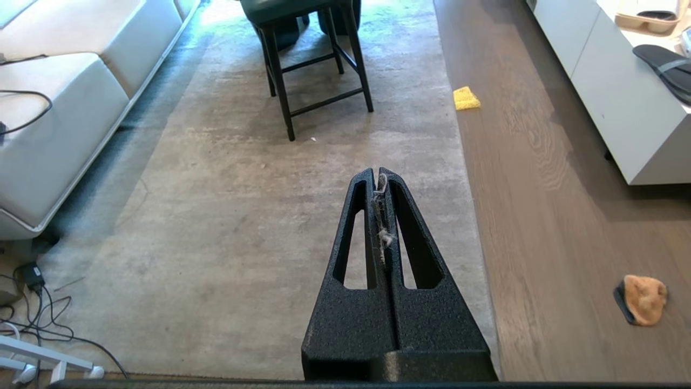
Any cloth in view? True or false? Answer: true
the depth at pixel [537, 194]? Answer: roughly 1286 millimeters
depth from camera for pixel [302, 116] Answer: roughly 1725 millimeters
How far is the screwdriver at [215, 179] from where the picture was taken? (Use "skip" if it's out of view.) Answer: skip
